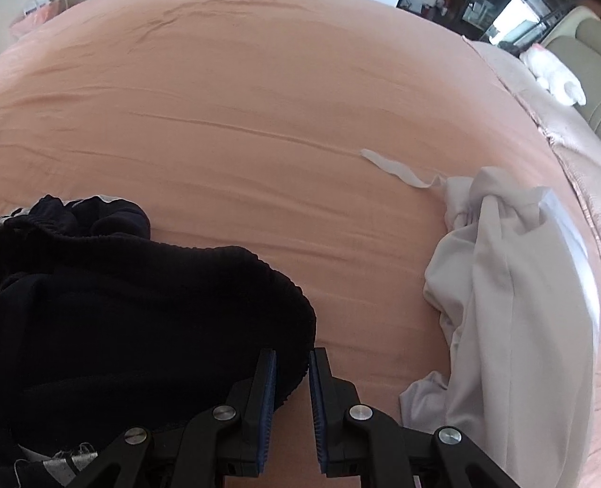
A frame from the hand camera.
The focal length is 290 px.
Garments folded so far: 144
Which one is more distant from the lens: the sheet @ column 247, row 94 or the point @ column 106, row 321? Answer: the sheet
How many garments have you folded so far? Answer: I have folded 144 garments so far.
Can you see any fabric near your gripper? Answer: Yes, there is.
From this vantage point, how far off is the loose white strip @ column 388, row 167? Answer: approximately 23.5cm
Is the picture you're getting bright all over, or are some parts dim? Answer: Dim in parts, especially the dark fabric.
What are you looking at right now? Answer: My gripper is over a bed-like surface covered in peach-coloured fabric, with a dark piece of clothing on the left and a crumpled pale one on the right.
